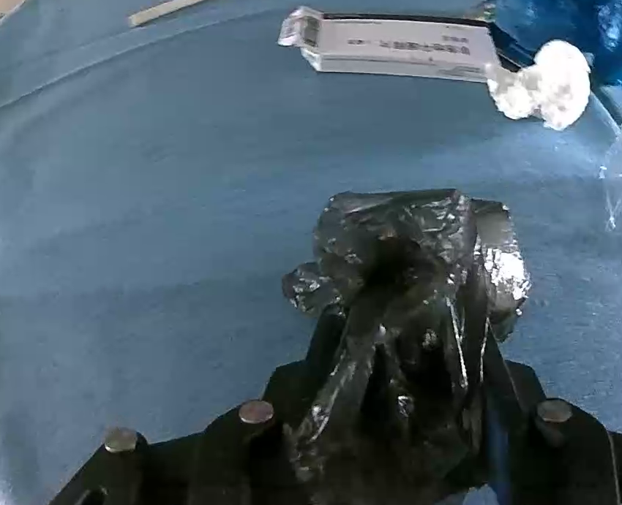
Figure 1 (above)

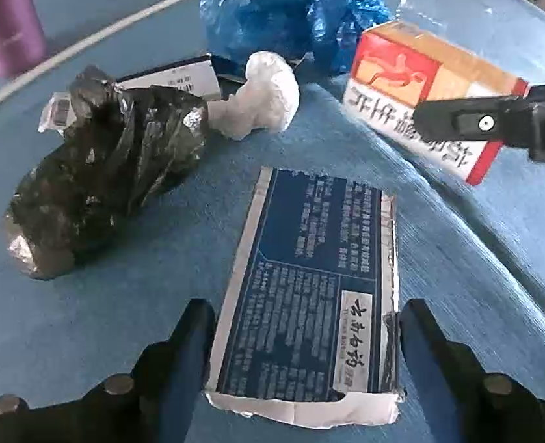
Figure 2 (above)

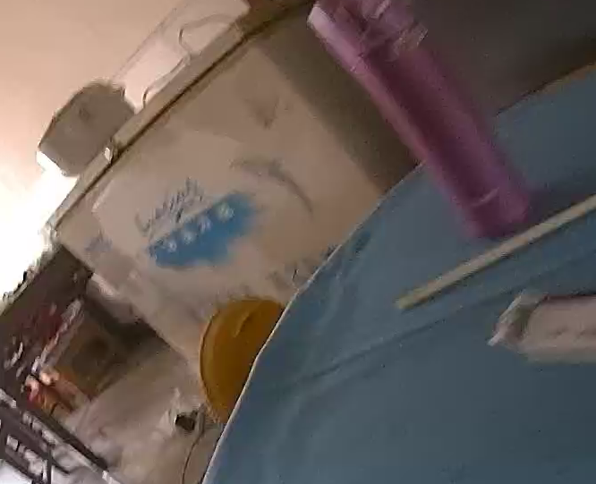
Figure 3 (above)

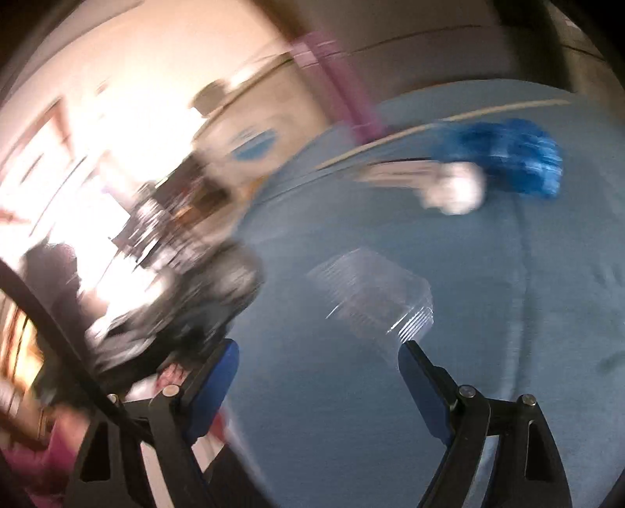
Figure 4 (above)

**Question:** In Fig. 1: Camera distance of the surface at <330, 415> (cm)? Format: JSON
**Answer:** {"value_cm": 8.4}

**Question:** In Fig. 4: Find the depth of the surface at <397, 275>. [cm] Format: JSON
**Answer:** {"value_cm": 18.7}

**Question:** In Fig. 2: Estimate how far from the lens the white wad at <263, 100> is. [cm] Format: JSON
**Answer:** {"value_cm": 21.1}

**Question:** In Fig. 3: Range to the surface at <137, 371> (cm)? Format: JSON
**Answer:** {"value_cm": 285.8}

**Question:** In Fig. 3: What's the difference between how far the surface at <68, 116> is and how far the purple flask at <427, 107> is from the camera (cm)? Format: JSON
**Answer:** {"value_cm": 104.3}

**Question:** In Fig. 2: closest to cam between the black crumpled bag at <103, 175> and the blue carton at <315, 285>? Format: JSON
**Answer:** {"value": "blue carton"}

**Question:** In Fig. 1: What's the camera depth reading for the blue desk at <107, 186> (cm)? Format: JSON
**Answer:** {"value_cm": 19.5}

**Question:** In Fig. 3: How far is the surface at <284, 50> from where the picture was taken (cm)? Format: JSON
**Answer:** {"value_cm": 101.3}

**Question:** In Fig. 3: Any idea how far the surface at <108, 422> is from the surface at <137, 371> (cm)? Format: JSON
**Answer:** {"value_cm": 36.1}

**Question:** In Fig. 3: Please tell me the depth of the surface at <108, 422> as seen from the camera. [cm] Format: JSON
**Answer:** {"value_cm": 257.1}

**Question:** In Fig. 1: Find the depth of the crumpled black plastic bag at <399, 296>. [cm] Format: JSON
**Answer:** {"value_cm": 10.2}

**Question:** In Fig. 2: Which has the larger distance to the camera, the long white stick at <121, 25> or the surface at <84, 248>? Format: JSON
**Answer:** {"value": "long white stick at <121, 25>"}

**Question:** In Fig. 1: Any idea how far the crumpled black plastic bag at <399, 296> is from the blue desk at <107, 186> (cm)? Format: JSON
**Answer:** {"value_cm": 15.5}

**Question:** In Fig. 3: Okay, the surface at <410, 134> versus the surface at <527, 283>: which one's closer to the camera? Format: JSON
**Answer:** {"value": "surface at <527, 283>"}

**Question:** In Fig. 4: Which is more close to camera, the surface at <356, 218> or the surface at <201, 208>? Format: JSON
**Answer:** {"value": "surface at <356, 218>"}

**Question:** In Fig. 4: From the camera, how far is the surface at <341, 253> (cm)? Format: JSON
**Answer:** {"value_cm": 23.7}

